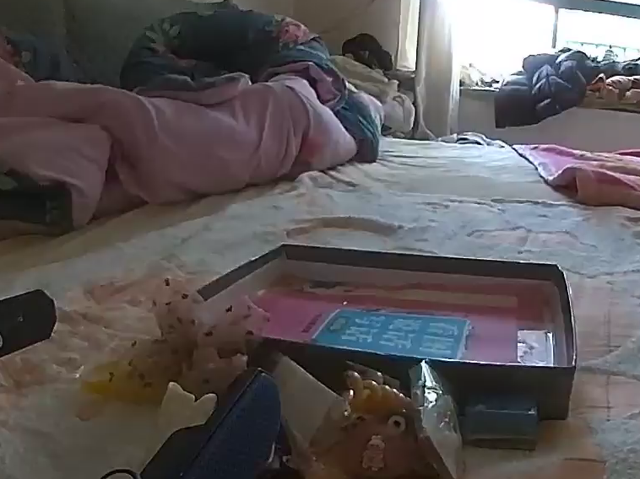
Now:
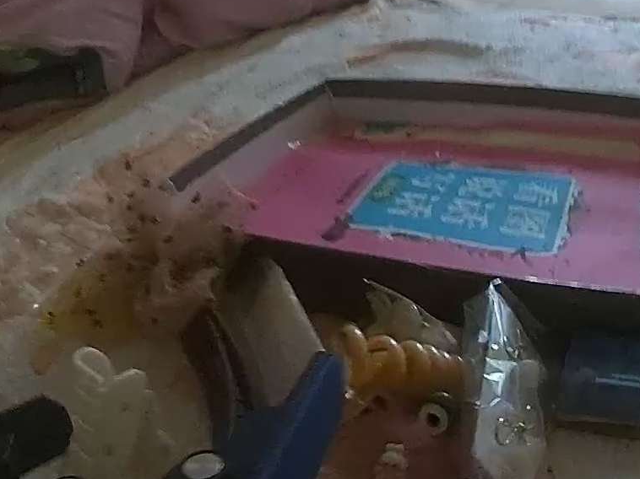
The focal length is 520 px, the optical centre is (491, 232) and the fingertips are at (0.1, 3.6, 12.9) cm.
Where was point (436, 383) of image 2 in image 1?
[398, 405]
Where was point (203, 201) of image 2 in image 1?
[233, 312]
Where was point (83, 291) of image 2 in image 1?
[134, 363]
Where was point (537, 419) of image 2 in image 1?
[455, 425]
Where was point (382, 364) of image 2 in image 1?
[367, 395]
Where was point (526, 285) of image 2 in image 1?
[443, 363]
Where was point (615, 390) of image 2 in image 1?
[500, 415]
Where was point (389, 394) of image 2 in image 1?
[368, 414]
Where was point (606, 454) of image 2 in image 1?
[495, 455]
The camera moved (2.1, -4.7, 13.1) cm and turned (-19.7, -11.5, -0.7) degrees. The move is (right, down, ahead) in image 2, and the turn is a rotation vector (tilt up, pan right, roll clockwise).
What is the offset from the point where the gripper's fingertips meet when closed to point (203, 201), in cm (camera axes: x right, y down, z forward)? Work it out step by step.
Match in image 1: (233, 312)
Lens distortion: large, but it mostly cancels out here
Corrected for the turn = (233, 312) rotated by (19.7, 11.5, 0.7) degrees = (352, 129)
Disparity in x = 352 - 203 = 149 px
Pixels from centre = 352 - 491 = -139 px
Depth = (focal length * move right - pixels from centre * move ahead) / disparity = (520 * 2.1 - (-139) * 13.1) / 149 = (1092 - (-1820.9)) / 149 = 2912.9 / 149 = 19.5 cm
Right of the camera ≈ -12.1 cm
Down from the camera ≈ -1.3 cm
Offset = (right, down, depth) - fingertips = (-12.1, -1.3, 19.5) - (0.1, 3.6, 12.9) = (-12.2, -4.9, 6.6) cm
Would closing now pinch that exact spot? no
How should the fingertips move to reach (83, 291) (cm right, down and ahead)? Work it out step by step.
Match in image 1: (134, 363)
Lens distortion: too large to triangulate
Estimated depth ≈ 17.9 cm
Right of the camera ≈ -18.4 cm
Down from the camera ≈ 2.7 cm
Offset = (right, down, depth) - fingertips = (-18.4, 2.7, 17.9) - (0.1, 3.6, 12.9) = (-18.5, -0.9, 5.0) cm
Would closing now pinch that exact spot? no
